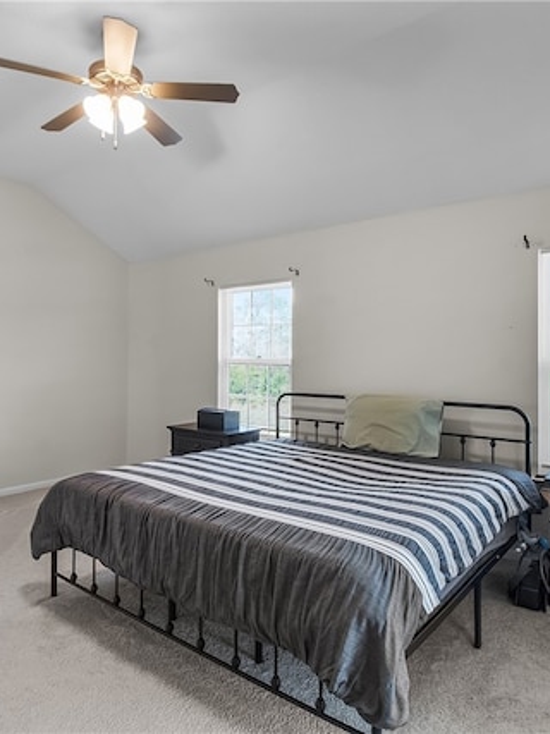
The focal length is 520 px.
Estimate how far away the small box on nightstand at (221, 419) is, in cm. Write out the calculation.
Opposite edges: (196, 419), (240, 422)
Physical size ≈ 35.9 cm
Size in pixels = √((240 − 196)² + (422 − 419)²) = 44 px
Depth = focal length × physical size / size in pixels = 520 × 35.9 / 44 = 424.3 cm
